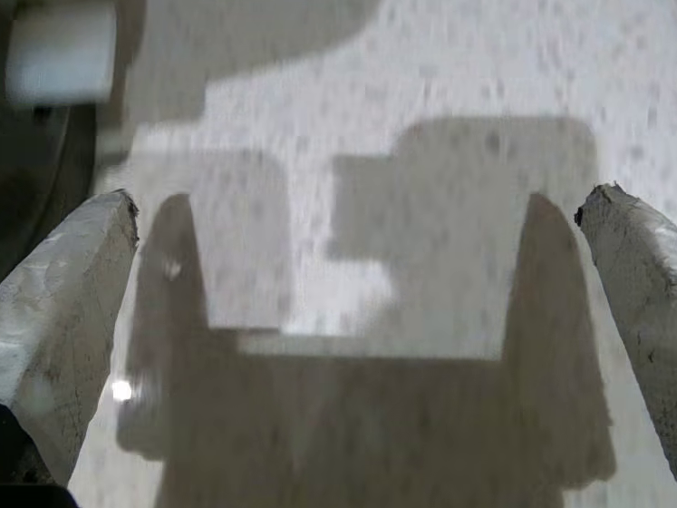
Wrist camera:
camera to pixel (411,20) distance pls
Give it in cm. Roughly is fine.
About 16 cm.
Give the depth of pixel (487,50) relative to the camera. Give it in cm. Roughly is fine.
About 16 cm.
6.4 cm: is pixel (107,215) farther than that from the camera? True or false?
True.
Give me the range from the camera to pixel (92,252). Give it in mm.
About 99 mm.
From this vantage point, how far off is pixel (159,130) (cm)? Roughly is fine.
About 16 cm.
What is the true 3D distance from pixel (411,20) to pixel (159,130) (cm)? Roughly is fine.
About 8 cm.
